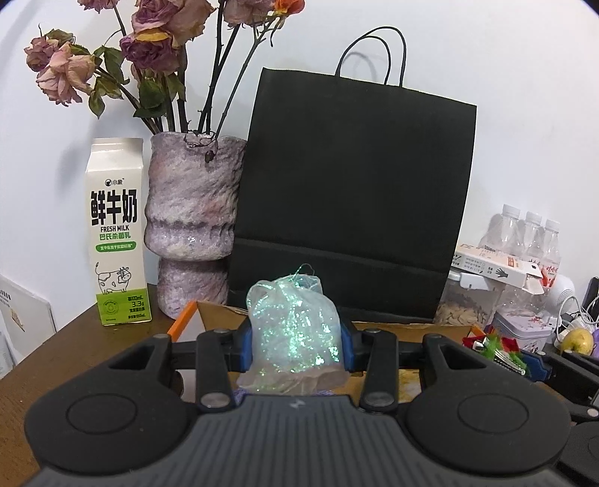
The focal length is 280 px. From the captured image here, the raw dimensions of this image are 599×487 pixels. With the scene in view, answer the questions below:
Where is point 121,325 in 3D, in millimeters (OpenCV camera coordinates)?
(-236, 100, 308)

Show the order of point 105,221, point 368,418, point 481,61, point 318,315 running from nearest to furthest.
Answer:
point 368,418
point 318,315
point 105,221
point 481,61

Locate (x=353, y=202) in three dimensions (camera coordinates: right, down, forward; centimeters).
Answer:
(6.0, -5.2, 29.6)

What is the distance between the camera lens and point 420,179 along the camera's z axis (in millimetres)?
278

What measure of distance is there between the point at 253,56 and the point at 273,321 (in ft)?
1.341

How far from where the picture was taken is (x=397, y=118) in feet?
0.875

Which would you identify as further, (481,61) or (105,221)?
(481,61)

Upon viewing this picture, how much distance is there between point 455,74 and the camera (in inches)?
13.23

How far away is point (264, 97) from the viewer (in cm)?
27.7

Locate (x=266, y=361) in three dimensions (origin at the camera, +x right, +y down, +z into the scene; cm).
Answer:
(-1.3, 4.7, 11.2)

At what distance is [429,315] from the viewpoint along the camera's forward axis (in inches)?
12.53

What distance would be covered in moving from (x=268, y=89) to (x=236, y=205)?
0.469ft

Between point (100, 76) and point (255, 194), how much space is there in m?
0.246

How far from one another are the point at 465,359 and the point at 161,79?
33.4cm

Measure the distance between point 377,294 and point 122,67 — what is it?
488 mm

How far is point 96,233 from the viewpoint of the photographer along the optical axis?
0.865ft

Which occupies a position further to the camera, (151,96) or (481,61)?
(481,61)

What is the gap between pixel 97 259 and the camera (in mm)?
272

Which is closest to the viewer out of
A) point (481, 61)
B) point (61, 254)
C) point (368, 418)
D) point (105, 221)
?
point (368, 418)

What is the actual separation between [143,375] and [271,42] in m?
0.456

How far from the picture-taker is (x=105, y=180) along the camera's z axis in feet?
0.835

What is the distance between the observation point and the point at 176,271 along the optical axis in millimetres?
331

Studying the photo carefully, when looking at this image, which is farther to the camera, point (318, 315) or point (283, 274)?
point (283, 274)
